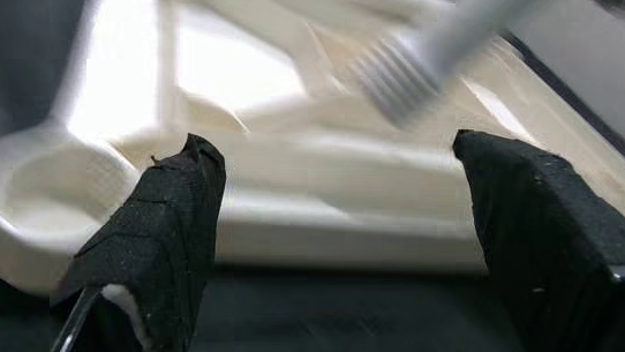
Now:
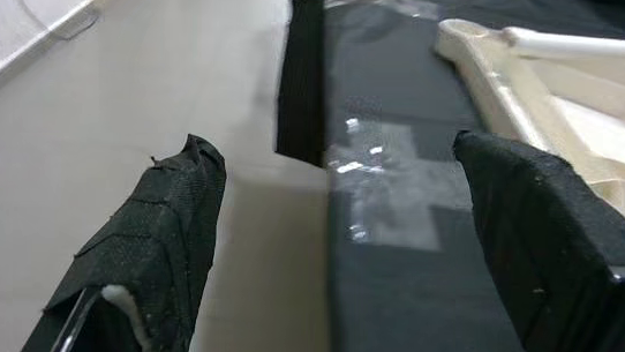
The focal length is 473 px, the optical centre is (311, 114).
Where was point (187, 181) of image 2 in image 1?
on the gripper
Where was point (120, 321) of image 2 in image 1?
on the gripper
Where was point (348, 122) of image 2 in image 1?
out of view
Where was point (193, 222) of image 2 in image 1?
on the gripper
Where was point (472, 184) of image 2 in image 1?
on the gripper
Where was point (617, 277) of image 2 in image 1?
on the gripper
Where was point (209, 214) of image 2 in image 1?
on the gripper
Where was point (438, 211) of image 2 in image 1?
out of view
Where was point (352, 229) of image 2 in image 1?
out of view
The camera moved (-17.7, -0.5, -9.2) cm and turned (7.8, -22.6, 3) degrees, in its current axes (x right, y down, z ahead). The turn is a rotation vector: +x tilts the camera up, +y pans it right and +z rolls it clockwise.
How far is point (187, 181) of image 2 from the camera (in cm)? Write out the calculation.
Match in image 1: it moves with the camera, so can't triangulate
Estimated depth ~ 8.4 cm
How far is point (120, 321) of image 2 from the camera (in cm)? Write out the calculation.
Match in image 1: it moves with the camera, so can't triangulate
Estimated depth ~ 6.1 cm
